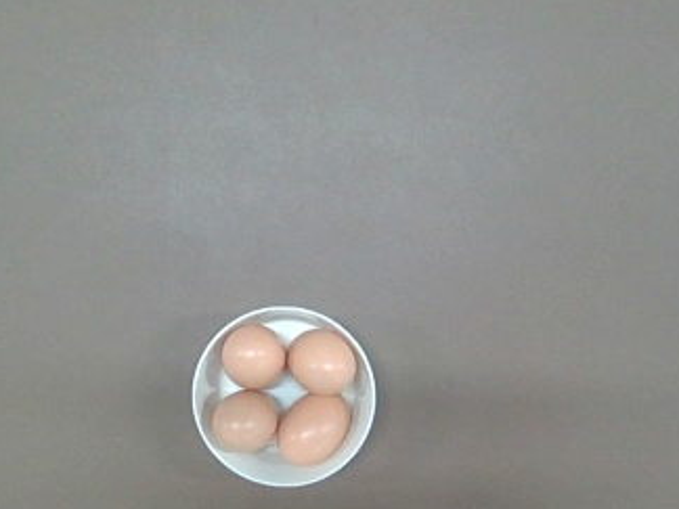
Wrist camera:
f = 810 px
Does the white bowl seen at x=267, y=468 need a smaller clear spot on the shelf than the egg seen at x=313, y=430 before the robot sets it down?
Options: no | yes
no
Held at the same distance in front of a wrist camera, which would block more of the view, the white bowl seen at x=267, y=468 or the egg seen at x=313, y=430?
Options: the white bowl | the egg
the white bowl
